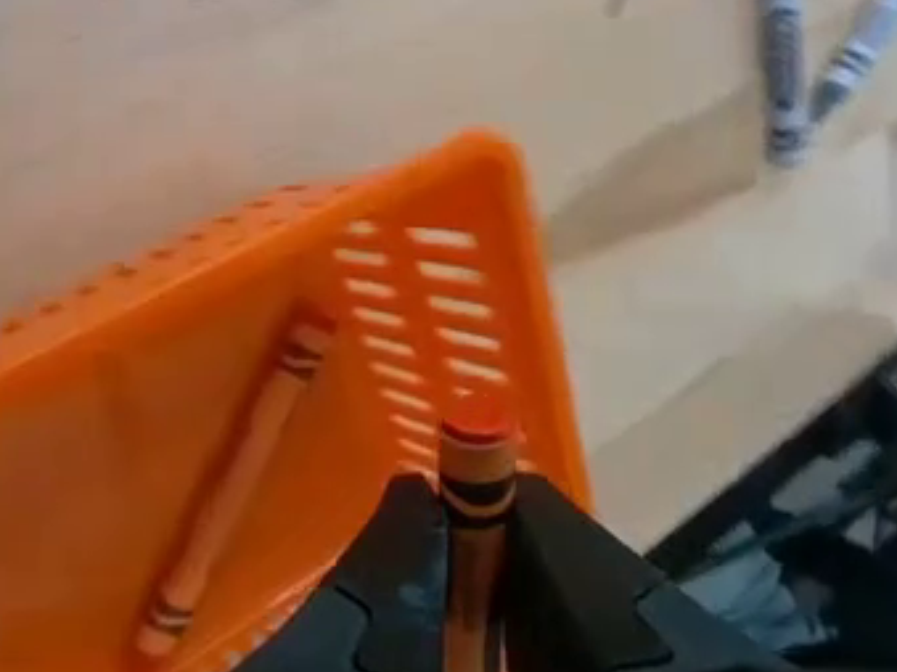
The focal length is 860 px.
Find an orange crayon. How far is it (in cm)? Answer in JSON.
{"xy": [215, 519], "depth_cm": 18.5}
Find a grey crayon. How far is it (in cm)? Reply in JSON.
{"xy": [858, 59], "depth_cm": 26.4}
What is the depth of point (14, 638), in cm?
17.5
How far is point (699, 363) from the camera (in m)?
0.276
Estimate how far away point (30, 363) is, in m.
0.103
